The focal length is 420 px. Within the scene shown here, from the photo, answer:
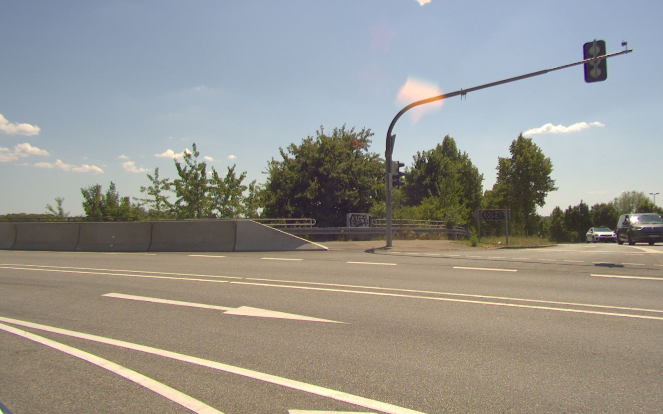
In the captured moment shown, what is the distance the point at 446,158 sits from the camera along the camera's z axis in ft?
108

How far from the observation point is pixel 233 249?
51.7 ft

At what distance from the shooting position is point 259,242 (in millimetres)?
15789

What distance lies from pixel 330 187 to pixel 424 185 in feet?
41.2

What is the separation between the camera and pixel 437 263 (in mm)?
11441

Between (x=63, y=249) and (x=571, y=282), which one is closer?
(x=571, y=282)

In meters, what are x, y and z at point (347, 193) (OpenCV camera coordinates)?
(0.87, -0.67, 21.77)

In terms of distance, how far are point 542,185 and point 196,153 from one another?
84.9 ft

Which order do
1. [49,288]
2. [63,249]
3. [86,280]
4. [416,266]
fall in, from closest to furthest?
[49,288] → [86,280] → [416,266] → [63,249]

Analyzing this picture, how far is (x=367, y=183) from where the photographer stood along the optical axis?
2310 cm

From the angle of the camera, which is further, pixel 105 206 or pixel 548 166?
pixel 548 166

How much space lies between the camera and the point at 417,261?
11878 millimetres

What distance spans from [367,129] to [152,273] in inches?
730

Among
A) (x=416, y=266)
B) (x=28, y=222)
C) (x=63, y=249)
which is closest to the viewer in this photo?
(x=416, y=266)

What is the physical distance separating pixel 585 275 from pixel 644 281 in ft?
3.99

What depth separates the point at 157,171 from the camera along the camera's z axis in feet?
72.4

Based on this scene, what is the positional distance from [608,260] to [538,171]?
74.2 feet

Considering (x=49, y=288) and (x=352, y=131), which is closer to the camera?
(x=49, y=288)

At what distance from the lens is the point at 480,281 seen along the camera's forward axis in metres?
8.40

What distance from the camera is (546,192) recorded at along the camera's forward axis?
109ft

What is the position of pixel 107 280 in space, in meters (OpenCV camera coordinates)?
(-5.09, 1.61, 9.67)

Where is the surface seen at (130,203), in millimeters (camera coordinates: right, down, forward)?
(-11645, -220, 24628)

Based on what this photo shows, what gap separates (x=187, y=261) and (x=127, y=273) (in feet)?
8.95
